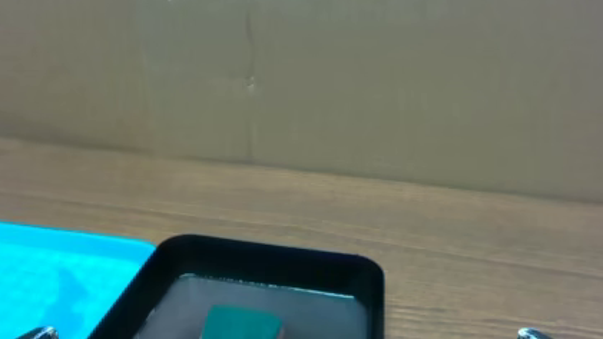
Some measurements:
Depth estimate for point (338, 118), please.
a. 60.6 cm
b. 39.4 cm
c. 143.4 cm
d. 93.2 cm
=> a
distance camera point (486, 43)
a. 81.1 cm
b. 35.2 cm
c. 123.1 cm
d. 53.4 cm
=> d
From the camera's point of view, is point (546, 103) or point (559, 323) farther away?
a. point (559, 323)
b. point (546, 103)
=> b
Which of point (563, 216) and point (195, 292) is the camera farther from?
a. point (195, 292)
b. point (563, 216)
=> b
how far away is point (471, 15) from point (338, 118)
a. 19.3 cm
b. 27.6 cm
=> a
